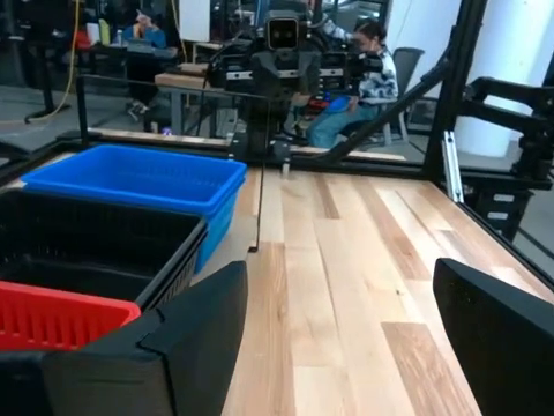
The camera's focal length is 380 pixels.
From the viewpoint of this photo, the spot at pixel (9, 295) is nineteen centimetres away.
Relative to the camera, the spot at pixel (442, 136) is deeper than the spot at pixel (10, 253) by forty-four centimetres.
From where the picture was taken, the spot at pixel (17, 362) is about four centimetres away.
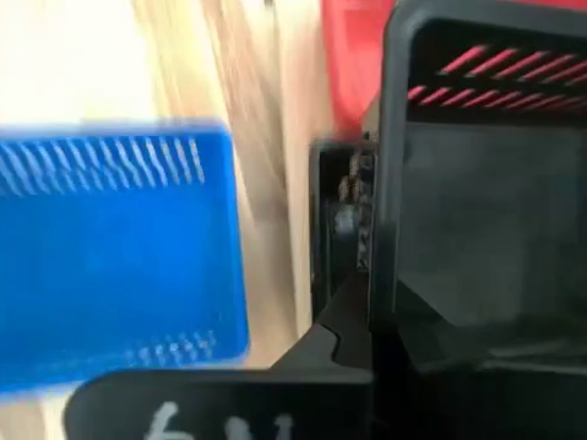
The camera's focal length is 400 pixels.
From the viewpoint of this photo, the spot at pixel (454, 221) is fourteen centimetres away.
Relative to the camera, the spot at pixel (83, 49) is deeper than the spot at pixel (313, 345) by twenty-one centimetres.
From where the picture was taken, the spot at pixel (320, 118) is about twenty-two centimetres away.
